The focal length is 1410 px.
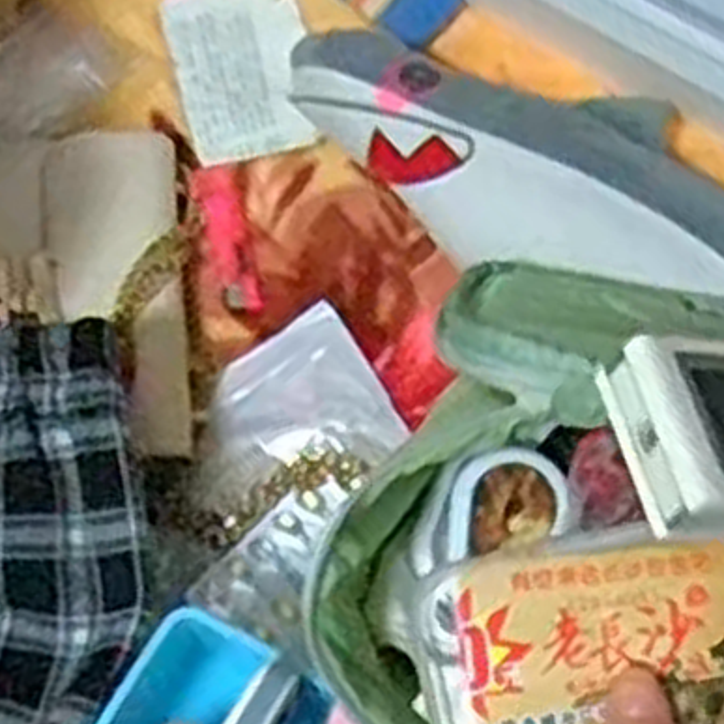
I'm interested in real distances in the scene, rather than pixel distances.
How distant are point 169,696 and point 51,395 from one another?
0.146m

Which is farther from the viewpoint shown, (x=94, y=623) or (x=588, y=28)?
(x=588, y=28)

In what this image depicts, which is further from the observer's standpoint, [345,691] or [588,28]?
[588,28]

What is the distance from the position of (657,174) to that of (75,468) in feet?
1.017

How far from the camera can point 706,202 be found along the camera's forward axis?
0.693 metres

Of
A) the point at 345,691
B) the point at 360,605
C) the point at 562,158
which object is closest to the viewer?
the point at 345,691

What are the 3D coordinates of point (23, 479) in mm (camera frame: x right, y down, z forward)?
(-147, 53, 635)

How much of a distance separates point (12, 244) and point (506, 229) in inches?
9.89

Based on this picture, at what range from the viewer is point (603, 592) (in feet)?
1.283

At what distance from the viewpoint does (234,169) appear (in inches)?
30.78

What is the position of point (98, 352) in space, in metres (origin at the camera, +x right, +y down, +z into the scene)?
(-0.118, -0.003, 0.657)

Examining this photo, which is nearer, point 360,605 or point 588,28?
point 360,605

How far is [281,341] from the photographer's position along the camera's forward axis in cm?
73.8

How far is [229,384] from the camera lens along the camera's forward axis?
0.733m

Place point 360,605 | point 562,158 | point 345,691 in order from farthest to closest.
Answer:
point 562,158 > point 360,605 > point 345,691

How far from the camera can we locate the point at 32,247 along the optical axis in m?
0.744

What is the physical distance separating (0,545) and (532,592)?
1.017 feet

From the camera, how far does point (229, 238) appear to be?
0.761 m

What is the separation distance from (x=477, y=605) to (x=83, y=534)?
0.287 meters

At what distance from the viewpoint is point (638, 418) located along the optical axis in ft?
1.023

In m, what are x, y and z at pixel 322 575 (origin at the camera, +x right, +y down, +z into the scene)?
(-0.014, 0.080, 0.526)

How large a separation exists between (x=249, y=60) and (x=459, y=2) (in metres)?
0.119

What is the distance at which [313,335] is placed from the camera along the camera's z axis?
73.7 cm
